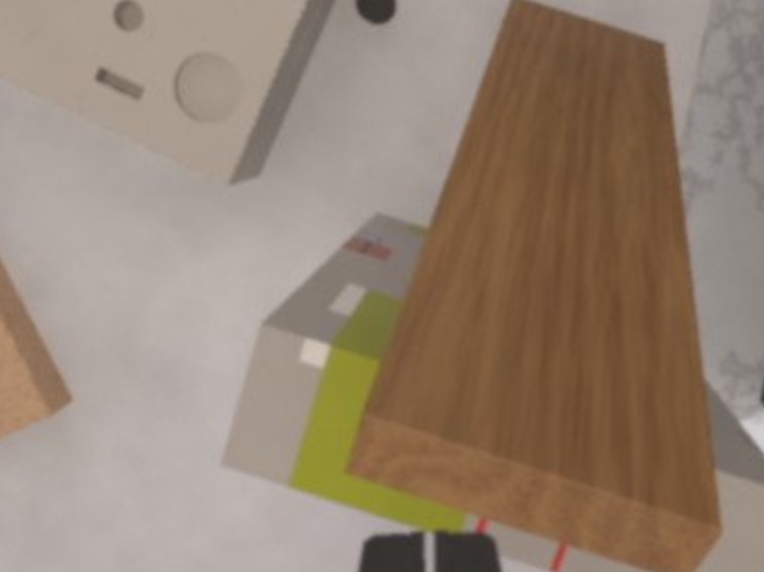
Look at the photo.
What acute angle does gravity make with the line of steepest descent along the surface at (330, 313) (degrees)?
0

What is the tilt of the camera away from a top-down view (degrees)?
14

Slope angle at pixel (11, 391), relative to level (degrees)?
0

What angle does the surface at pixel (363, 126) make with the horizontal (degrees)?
0

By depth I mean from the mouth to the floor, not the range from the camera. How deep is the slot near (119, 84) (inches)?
0.3

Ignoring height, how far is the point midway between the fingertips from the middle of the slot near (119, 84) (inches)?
5.3

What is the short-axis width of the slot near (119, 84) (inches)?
0.2

